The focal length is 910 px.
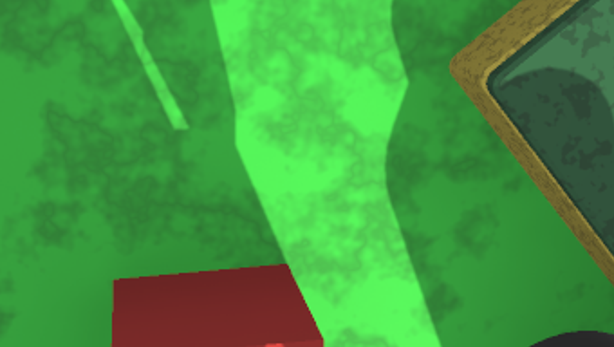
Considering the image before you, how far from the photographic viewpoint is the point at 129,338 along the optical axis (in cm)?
19.8

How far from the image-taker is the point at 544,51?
0.673 ft

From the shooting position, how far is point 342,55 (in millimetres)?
229

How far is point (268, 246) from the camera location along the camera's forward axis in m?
0.238

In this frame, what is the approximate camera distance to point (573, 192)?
216 millimetres

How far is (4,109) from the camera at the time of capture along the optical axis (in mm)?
216
